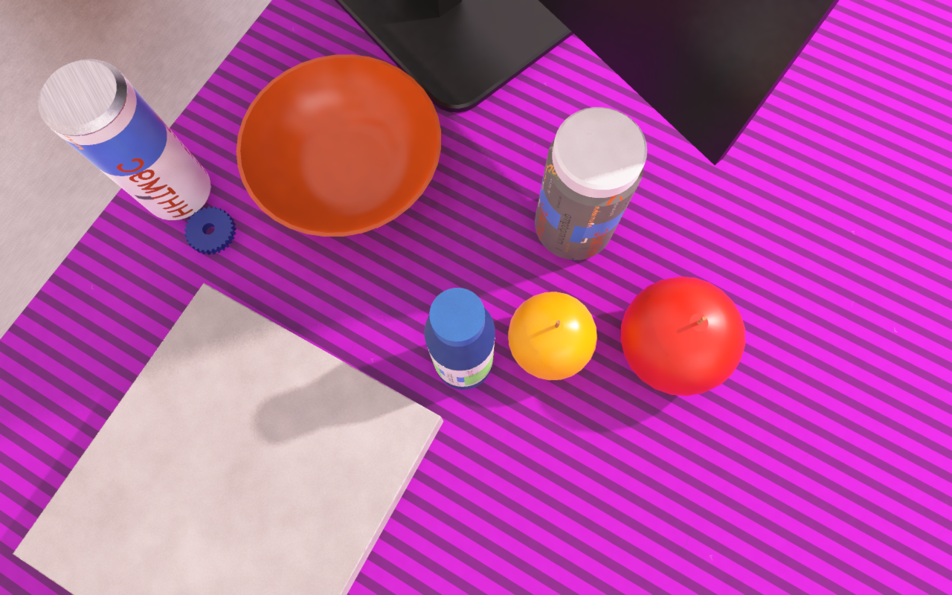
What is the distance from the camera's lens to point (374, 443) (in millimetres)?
420

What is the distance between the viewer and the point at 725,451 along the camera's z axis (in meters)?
0.450

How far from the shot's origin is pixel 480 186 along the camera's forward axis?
510mm

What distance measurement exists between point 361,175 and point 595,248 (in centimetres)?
19.3

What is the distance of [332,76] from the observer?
19.93 inches

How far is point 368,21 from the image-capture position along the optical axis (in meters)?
0.544

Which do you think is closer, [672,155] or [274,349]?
[274,349]

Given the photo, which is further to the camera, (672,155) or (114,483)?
(672,155)

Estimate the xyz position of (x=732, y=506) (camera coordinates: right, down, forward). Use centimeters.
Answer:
(17.7, 14.3, 44.0)

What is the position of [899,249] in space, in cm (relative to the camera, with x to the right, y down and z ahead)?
(32.6, -3.7, 49.2)

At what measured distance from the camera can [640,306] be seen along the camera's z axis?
421mm

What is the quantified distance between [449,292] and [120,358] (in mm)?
282

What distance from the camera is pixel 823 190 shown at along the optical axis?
1.662 feet

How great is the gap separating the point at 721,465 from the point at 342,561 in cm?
26.4

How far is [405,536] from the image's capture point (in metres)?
0.436

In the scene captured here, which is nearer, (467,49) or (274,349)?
(274,349)

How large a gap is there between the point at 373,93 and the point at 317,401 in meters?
0.249
